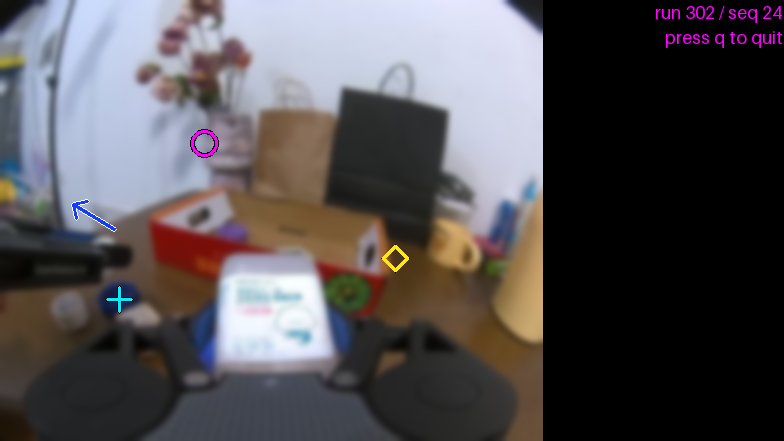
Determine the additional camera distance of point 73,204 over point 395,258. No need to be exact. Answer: 72 centimetres farther.
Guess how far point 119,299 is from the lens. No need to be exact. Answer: 26 centimetres or so.
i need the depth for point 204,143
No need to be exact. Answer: 76 centimetres from the camera.
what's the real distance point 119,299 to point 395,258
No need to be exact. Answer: Close to 48 centimetres.
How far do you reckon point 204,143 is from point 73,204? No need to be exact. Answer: About 109 centimetres.
